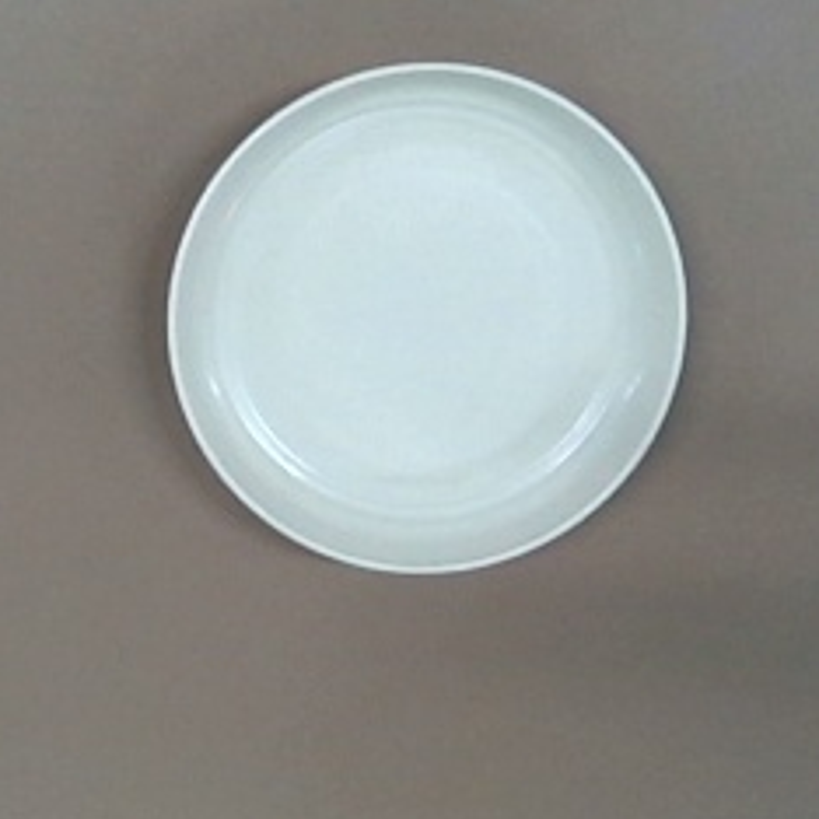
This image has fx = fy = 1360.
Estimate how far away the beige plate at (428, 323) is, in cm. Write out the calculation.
True span ≈ 20.0 cm
Edge pixels: (166, 318), (687, 318)
Span in the image = 687 - 166 = 521 px
Distance from the camera = focal length × true span / span in the image = 1360 × 20.0 / 521 = 52.2 cm
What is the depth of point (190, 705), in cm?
57.9
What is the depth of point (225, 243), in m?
0.520
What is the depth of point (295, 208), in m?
0.525
